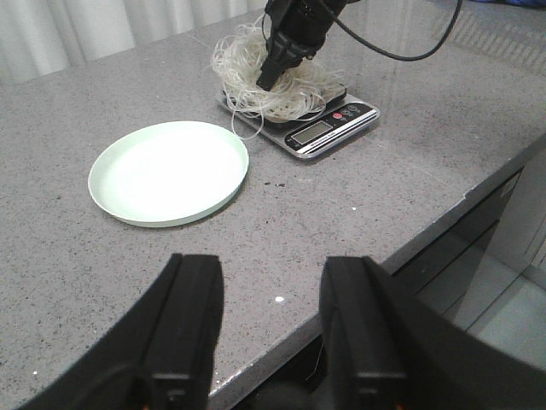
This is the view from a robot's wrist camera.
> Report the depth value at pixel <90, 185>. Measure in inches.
18
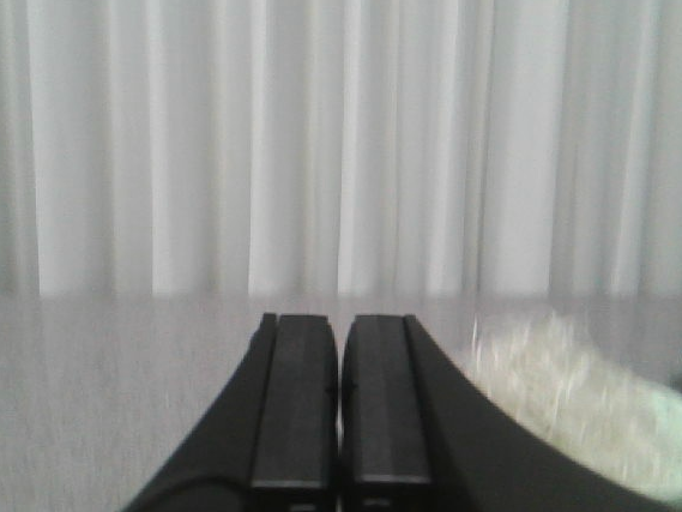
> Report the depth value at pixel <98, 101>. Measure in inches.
31
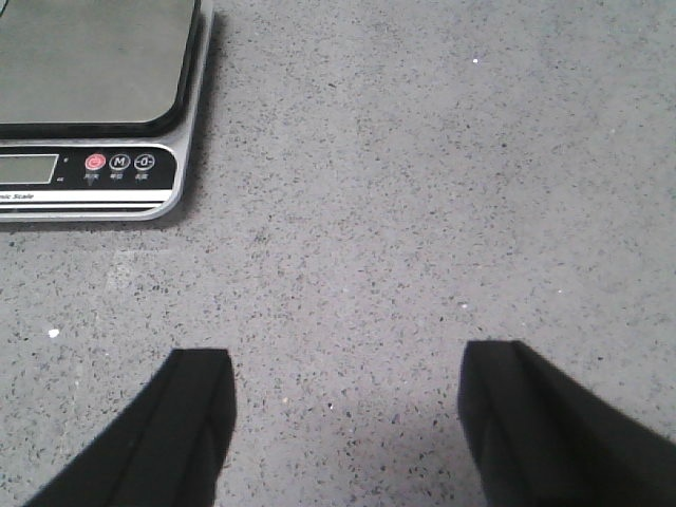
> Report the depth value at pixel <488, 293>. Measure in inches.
11
